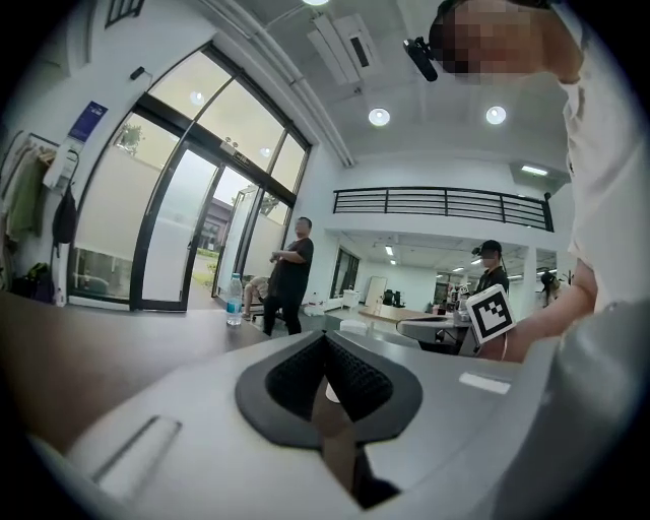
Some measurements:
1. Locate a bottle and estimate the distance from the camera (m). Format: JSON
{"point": [236, 299], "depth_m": 0.6}
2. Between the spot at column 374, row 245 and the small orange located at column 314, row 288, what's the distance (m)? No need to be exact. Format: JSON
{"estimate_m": null}
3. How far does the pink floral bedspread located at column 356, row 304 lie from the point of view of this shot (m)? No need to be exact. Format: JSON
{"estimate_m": null}
